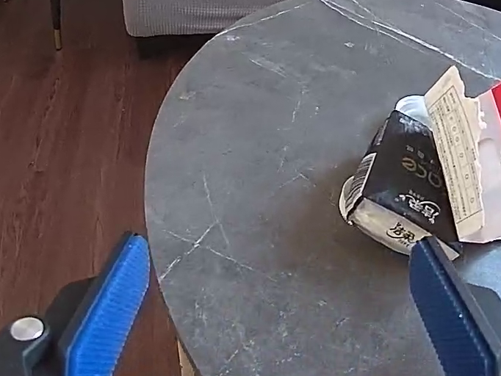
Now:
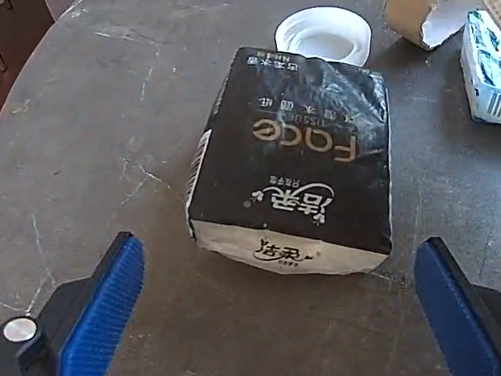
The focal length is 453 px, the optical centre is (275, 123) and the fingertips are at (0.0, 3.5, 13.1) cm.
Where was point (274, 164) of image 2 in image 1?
[411, 184]
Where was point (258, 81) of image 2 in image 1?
[406, 135]
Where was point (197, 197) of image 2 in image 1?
[368, 189]
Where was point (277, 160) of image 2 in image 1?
[413, 183]
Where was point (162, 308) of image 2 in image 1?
[306, 260]
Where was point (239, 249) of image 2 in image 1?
[380, 226]
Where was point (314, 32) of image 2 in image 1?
[424, 113]
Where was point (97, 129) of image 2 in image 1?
[255, 131]
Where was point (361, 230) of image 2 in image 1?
[451, 234]
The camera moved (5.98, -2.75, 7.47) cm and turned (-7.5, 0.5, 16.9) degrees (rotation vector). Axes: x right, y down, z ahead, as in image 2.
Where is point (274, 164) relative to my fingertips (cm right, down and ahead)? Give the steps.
Match in image 1: (411, 184)
Lens distortion: small
Corrected for the turn = (411, 184) rotated by (7.5, -0.5, -16.9) degrees = (409, 84)
Shift in x = 409 - 274 = 135 px
Pixels from centre = 409 - 275 = 134 px
Depth = (focal length · move right - pixels from centre · move ahead) / shift = (453 · 5.98 - 134 · 7.47) / 135 = (2708.94 - 1000.98) / 135 = 1707.96 / 135 = 12.7 cm
Right of the camera = (x - centre x) · depth / focal length = (274 - 275) · 12.7 / 453 = 0.0 cm
Down from the camera = (y - centre y) · depth / focal length = (164 - 123) · 12.7 / 453 = 1.1 cm
Offset = (right, down, depth) - fingertips = (0.0, 1.1, 12.7) - (0.0, 3.5, 13.1) = (0.0, -2.4, -0.4) cm
Would the fingertips close on that exact spot? no
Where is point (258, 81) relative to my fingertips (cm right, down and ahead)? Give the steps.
Match in image 1: (406, 135)
Lens distortion: small
Corrected for the turn = (406, 135) rotated by (7.5, -0.5, -16.9) degrees = (392, 38)
Shift in x = 392 - 258 = 134 px
Pixels from centre = 392 - 275 = 117 px
Depth = (focal length · move right - pixels from centre · move ahead) / shift = (453 · 5.98 - 117 · 7.47) / 134 = (2708.94 - 873.99) / 134 = 1834.95 / 134 = 13.7 cm
Right of the camera = (x - centre x) · depth / focal length = (258 - 275) · 13.7 / 453 = -0.5 cm
Down from the camera = (y - centre y) · depth / focal length = (81 - 123) · 13.7 / 453 = -1.3 cm
Offset = (right, down, depth) - fingertips = (-0.5, -1.3, 13.7) - (0.0, 3.5, 13.1) = (-0.5, -4.8, 0.6) cm
Would the fingertips close on that exact spot? no
